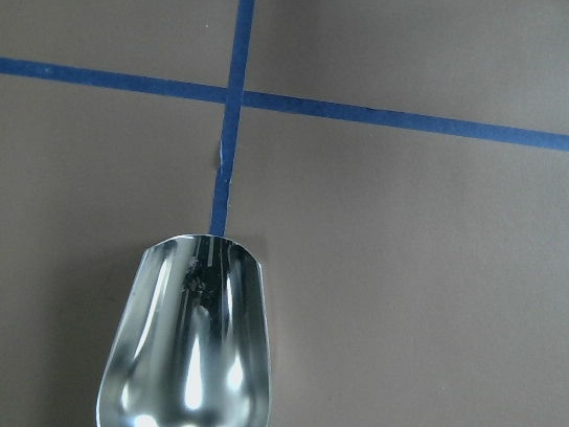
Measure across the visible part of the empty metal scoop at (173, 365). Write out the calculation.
Physical size ~ 9.5 cm
Edges: (106, 365), (269, 365)
Apparent size = 269 - 106 = 163 px
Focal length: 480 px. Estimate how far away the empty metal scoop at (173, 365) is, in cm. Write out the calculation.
Depth = focal length * physical size / apparent size = 480 * 9.5 / 163 = 28.0 cm
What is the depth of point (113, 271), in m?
0.310
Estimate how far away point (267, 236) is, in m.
0.314
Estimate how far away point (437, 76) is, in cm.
31.4
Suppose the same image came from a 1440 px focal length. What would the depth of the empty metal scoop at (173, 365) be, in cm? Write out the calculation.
Depth = focal length * physical size / apparent size = 1440 * 9.5 / 163 = 83.9 cm
